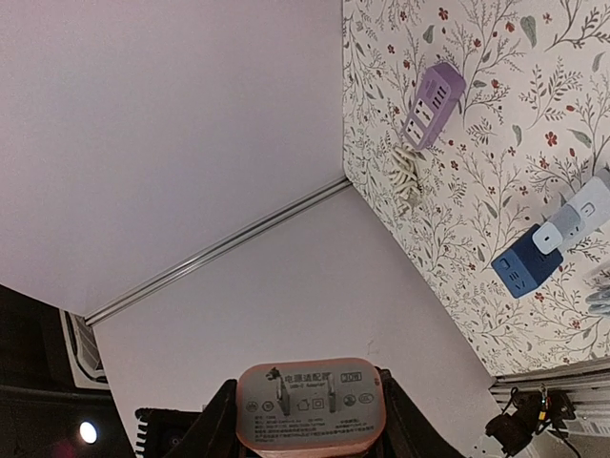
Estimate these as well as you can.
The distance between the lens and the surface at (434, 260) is six hundred ninety-eight millimetres.
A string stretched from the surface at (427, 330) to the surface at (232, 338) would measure five hundred twelve millimetres.
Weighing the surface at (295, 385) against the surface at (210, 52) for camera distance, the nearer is the surface at (295, 385).
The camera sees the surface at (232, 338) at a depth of eight hundred fifteen millimetres.
